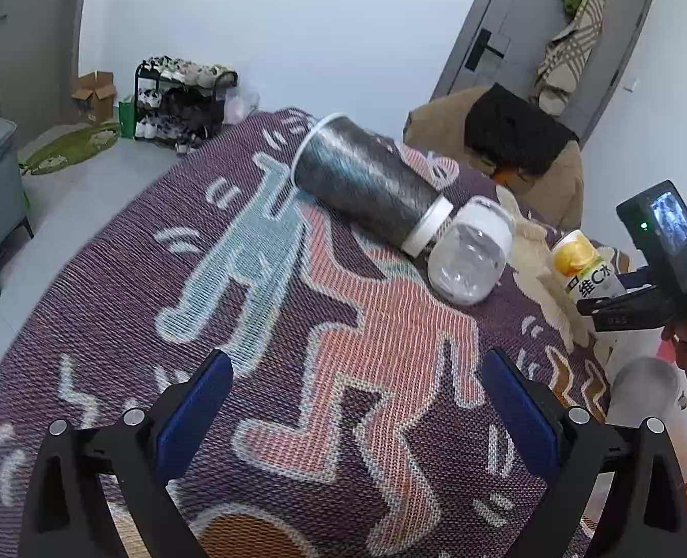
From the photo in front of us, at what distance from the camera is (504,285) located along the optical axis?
12.17 inches

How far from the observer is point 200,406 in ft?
0.286

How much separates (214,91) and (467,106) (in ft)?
4.138

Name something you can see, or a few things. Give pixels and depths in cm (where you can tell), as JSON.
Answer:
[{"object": "patterned cloth", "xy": [305, 325], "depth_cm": 21.1}, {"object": "clear jar", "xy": [468, 253]}, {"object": "dark cup", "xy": [366, 182], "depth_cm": 25.5}, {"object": "cardboard box", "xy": [96, 95]}, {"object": "grey door", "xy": [535, 29], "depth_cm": 93.1}, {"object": "dark collar", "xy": [514, 136], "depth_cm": 72.8}]

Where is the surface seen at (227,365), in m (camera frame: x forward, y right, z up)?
(0.110, -0.044, -0.033)

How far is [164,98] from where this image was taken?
4.444 feet

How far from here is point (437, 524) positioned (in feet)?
0.446

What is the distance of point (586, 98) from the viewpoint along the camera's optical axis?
1072 millimetres

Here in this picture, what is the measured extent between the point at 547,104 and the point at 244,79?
1.596 m

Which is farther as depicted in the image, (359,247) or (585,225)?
(585,225)

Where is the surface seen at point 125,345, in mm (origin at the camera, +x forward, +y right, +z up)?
(151, -129, -41)

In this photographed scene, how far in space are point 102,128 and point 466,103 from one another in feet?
7.381

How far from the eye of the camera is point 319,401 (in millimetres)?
175

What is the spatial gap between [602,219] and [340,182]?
1.456 m

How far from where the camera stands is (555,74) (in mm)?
965

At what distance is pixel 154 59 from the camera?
1.229 m

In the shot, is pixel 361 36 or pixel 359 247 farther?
pixel 361 36

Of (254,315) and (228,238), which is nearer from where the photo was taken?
(254,315)
